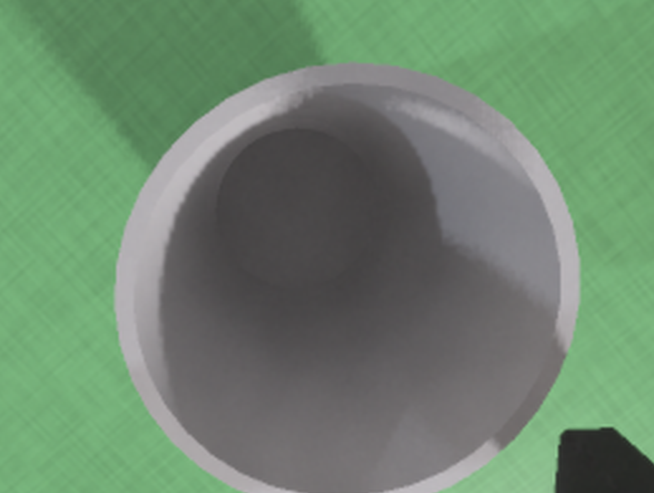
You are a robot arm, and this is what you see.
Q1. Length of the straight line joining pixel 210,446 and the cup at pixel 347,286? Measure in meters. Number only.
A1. 0.096

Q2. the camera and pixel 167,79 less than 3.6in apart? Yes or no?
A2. No.

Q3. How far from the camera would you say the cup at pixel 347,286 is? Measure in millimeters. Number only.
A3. 222

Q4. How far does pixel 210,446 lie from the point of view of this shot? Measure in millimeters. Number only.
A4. 132

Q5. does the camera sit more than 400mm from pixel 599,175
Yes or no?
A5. No.

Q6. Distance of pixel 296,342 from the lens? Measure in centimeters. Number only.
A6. 19.4

